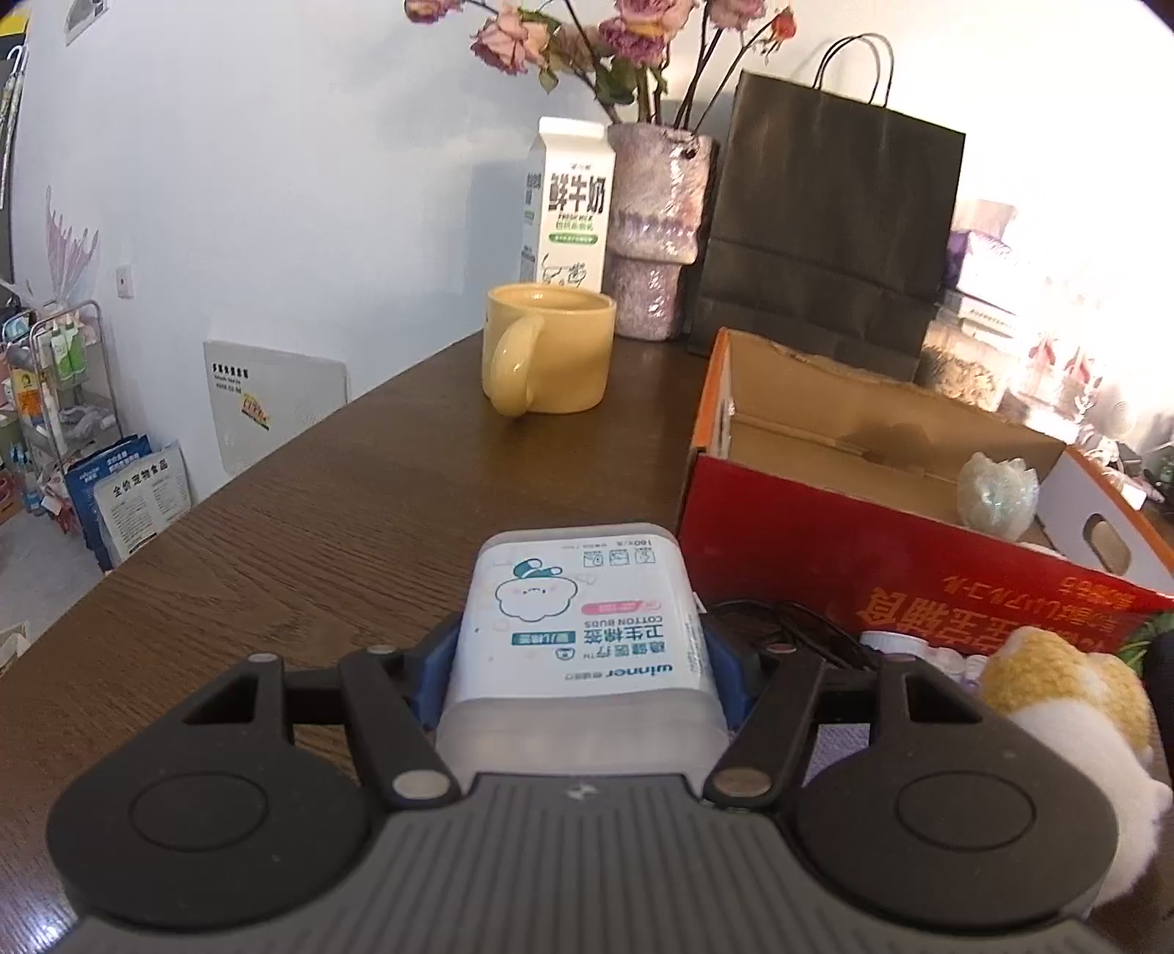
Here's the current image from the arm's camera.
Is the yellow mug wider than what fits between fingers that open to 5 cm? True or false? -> true
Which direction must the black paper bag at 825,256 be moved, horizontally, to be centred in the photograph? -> left
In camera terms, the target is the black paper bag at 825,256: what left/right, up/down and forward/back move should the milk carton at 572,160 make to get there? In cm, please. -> 26.1 cm right, 7.8 cm down and 2.7 cm forward
